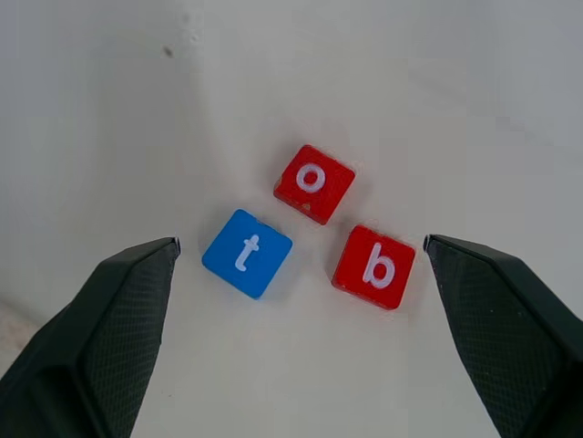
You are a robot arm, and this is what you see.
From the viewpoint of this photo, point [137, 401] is 3 inches away.
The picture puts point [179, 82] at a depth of 9 inches.
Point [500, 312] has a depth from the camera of 3 inches.
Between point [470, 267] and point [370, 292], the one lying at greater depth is point [370, 292].
